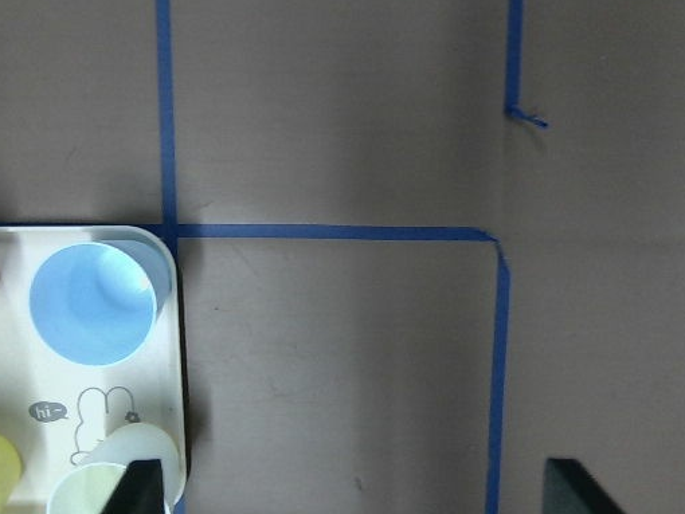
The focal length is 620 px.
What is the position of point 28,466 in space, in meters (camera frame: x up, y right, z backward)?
(-0.159, -0.238, -0.464)

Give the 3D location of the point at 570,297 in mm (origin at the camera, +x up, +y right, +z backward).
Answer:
(-29, 165, -461)

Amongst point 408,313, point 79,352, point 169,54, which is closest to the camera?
point 79,352

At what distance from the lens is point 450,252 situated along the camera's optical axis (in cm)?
45.2

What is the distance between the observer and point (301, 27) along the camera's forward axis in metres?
0.421

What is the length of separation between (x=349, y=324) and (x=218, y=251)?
0.359 ft

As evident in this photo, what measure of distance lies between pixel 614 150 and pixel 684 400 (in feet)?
0.642

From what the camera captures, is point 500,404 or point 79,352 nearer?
point 79,352

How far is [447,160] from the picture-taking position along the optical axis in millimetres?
441

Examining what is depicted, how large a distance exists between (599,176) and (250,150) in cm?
24.6

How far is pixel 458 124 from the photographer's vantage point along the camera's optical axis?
43.7 cm

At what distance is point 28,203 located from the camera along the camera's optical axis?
1.419 ft

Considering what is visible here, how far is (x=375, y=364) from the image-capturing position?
463 millimetres

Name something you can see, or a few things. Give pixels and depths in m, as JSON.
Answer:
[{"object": "pale cup", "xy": [93, 498], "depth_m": 0.430}]

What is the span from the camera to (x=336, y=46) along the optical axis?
16.70 inches

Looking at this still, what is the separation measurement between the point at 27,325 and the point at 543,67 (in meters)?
0.410

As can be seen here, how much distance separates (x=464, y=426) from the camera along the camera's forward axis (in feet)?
1.557

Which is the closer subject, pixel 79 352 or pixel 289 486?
pixel 79 352
